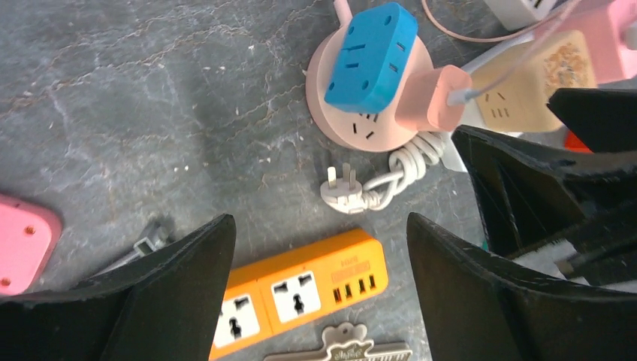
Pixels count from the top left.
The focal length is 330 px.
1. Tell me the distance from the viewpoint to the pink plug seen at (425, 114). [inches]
8.5
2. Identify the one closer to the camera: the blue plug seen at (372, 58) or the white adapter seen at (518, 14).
blue plug
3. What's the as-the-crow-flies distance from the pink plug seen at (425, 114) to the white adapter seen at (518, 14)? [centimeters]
16.5
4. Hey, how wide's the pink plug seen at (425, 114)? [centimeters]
4.4
